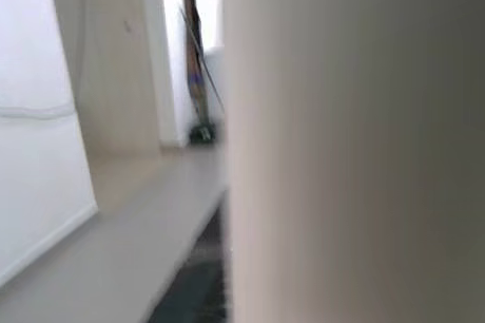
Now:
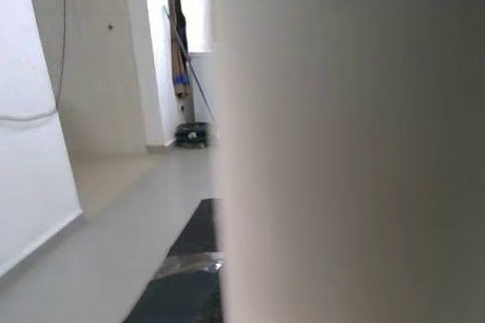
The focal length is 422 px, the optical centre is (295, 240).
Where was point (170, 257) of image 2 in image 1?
[197, 249]
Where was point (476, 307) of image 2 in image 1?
out of view
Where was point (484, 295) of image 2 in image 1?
out of view
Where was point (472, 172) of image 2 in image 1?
out of view
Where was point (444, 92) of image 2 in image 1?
out of view
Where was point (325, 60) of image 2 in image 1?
out of view
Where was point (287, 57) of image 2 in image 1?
out of view
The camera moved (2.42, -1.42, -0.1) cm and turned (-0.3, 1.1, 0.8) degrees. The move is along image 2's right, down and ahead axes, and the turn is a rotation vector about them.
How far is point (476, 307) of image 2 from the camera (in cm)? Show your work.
Match in image 1: out of view, so can't triangulate
Estimated depth: about 5.1 cm
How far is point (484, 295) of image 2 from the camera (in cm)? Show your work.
Match in image 1: out of view, so can't triangulate
Estimated depth: about 5.0 cm
